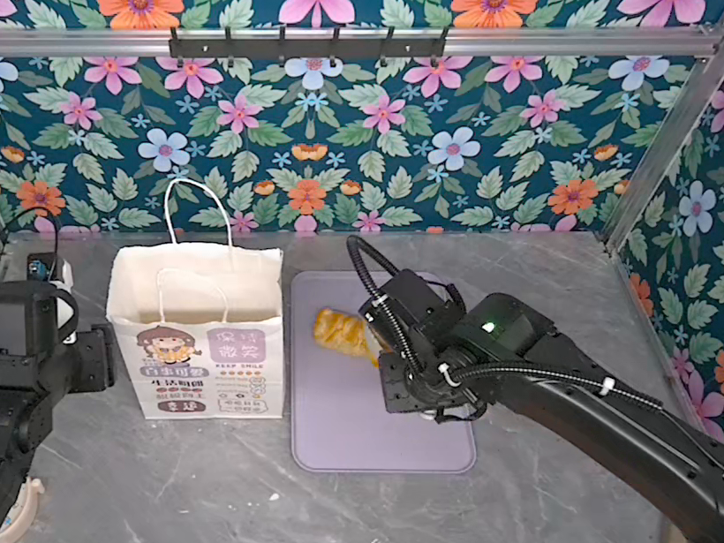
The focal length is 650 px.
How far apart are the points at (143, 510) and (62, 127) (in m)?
0.63
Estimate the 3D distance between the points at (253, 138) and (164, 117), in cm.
15.3
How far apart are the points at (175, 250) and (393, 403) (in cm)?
34.7
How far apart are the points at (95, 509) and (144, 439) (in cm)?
12.1
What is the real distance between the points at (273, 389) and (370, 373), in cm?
19.7
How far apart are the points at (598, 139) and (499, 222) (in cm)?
22.5
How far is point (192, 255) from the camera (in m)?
0.86
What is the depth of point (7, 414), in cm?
49.6
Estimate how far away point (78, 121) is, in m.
1.08
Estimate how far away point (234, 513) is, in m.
0.90
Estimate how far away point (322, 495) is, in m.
0.92
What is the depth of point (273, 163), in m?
1.15
